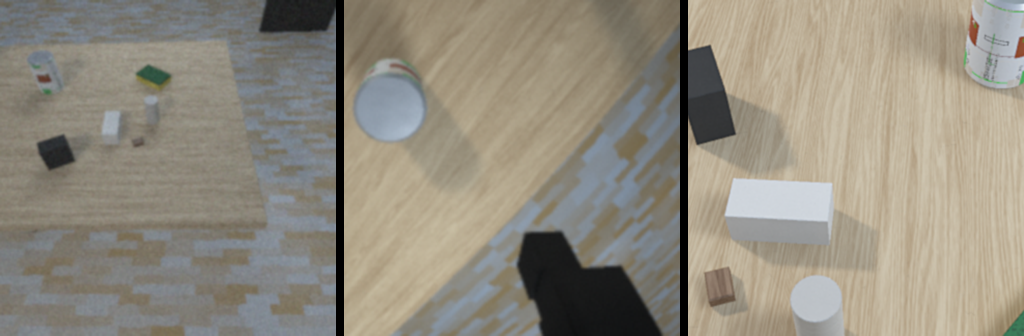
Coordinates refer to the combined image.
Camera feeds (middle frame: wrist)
Input: Tell me by how much pixel (595, 6) is farther from the camera than the can near (390, 101). Measure in metres.
Output: Something like 0.126m.
Input: Please tell me the depth of pixel (510, 27) as seen from the camera. Measure in metres.
Output: It's about 0.443m away.
Input: Work out how far pixel (489, 335) is from the camera's viewpoint. Measure in metres.
Output: That's 1.819m.
Input: So how far away from us is pixel (624, 18) in this picture? Measure in metres.
Output: Maybe 0.476m.
Input: I'm trying to figure out if pixel (658, 177) or pixel (561, 132) is closer to the camera. Which?
Output: I'd say pixel (561, 132).
Input: At what distance from the camera does pixel (477, 298) appear? Measure in metres.
Output: Estimated at 1.669m.
